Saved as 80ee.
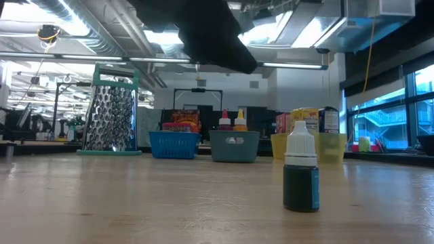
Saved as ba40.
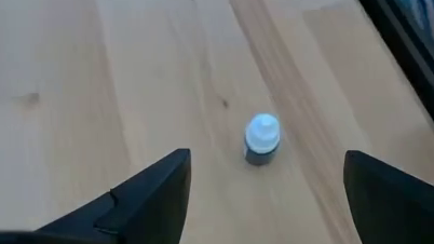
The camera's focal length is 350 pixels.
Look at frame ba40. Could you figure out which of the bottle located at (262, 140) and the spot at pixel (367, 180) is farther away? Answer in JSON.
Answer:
{"estimate": "bottle located at (262, 140)"}
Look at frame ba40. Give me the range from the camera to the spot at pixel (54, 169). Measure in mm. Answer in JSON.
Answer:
{"estimate_mm": 208}
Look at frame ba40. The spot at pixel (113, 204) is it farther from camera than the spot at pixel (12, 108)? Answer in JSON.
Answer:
{"estimate": false}
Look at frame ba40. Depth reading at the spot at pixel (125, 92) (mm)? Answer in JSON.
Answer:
{"estimate_mm": 227}
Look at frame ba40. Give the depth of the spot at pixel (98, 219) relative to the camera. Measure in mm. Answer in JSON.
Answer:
{"estimate_mm": 65}
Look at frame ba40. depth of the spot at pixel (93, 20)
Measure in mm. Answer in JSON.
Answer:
{"estimate_mm": 250}
